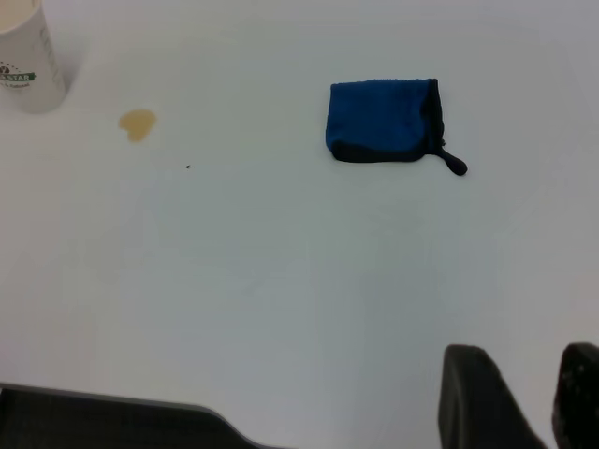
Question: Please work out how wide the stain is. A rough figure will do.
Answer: ~4 cm

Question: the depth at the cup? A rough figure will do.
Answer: ~58 cm

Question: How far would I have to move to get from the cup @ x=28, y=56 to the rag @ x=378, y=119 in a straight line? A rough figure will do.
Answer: ~37 cm

